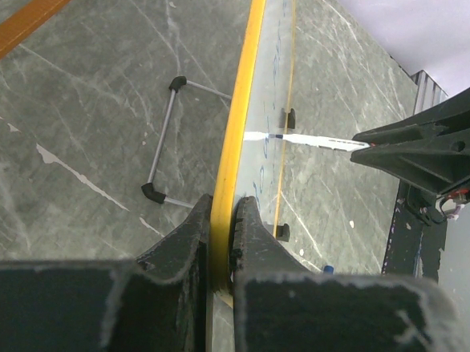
> Does the white marker lie left or right of the jaws?
The white marker? right.
> How far forward, along the gripper's axis, is the white marker from the tips of the jaws in meters?
Estimated 0.112 metres.
